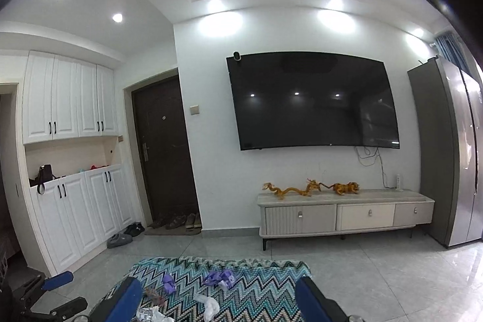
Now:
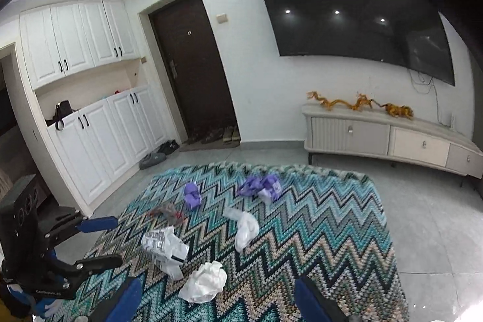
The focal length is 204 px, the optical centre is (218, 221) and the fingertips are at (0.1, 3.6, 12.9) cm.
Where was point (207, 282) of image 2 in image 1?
out of view
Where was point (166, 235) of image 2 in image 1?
[154, 312]
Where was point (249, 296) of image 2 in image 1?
out of view
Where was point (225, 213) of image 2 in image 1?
[194, 297]
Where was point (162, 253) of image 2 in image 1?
out of view
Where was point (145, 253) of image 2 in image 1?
out of view
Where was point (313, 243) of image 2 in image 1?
[257, 315]
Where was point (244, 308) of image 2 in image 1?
out of view
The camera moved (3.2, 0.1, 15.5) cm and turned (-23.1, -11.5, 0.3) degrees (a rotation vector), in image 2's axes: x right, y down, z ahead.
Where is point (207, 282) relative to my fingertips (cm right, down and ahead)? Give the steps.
Match in image 1: out of view, so can't triangulate
Depth ≈ 24.5 cm
Right of the camera ≈ -1.4 cm
Down from the camera ≈ 7.6 cm
Offset = (right, down, depth) − fingertips = (-1.4, 7.6, 24.5) − (0.1, 3.6, 12.9) = (-1.5, 4.0, 11.6) cm
Between the fingers? no
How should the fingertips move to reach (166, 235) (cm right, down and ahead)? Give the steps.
Match in image 1: (154, 312)
Lens distortion: too large to triangulate
Depth ≈ 27.7 cm
Right of the camera ≈ -7.2 cm
Down from the camera ≈ 2.1 cm
Offset = (right, down, depth) − fingertips = (-7.2, 2.1, 27.7) − (0.1, 3.6, 12.9) = (-7.3, -1.5, 14.8) cm
Between the fingers? no
